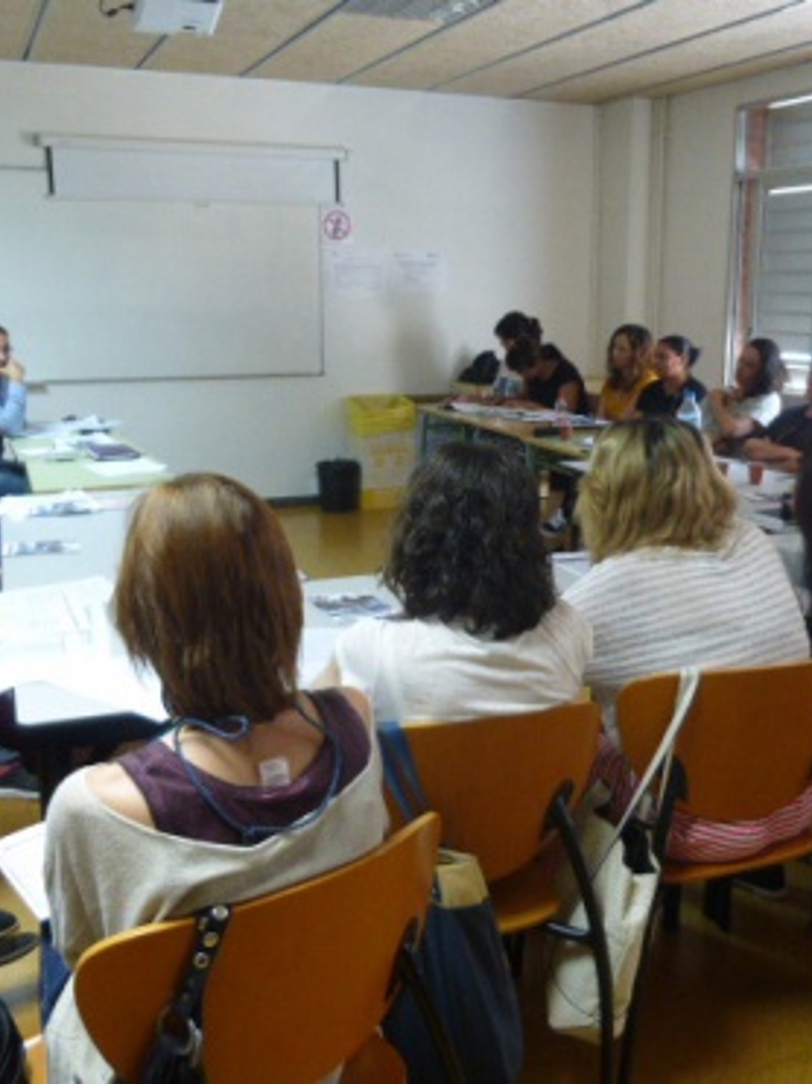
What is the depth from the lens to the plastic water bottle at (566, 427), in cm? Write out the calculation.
Edges: (567, 394), (561, 438)
Actual size parallel to the image plane ≈ 22.4 cm
Size in pixels = √((567 - 561)² + (438 - 394)²) = 44 px
Focal length ≈ 1080 px
Distance = focal length · actual size / size in pixels = 1080 · 22.4 / 44 = 549.8 cm
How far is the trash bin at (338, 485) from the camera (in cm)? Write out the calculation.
Edges: (338, 457), (338, 514)
Actual size parallel to the image plane ≈ 36.9 cm
Size in pixels = 514 - 457 = 57 px
Distance = focal length · actual size / size in pixels = 1080 · 36.9 / 57 = 699.2 cm
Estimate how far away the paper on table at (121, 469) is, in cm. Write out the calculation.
Edges: (84, 463), (167, 469)
Actual size parallel to the image plane ≈ 31.6 cm
Size in pixels = √((167 - 84)² + (469 - 463)²) = 83 px
Distance = focal length · actual size / size in pixels = 1080 · 31.6 / 83 = 411.2 cm
